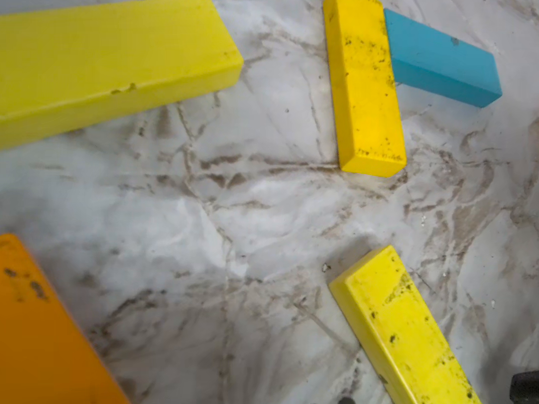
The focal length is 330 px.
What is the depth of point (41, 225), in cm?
10.1
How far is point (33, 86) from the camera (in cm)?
9.6
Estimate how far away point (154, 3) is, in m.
0.119
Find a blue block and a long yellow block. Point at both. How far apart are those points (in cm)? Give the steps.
Blue block: at (437, 64), depth ≈ 18.7 cm
Long yellow block: at (371, 144), depth ≈ 14.9 cm
Difference in the image plane ≈ 6.7 cm
Depth difference = 18.7 − 14.9 = 3.8 cm
Straight-line distance = √(difference in the image plane² + depth difference²) = √(6.7² + 3.8²) = 7.7 cm
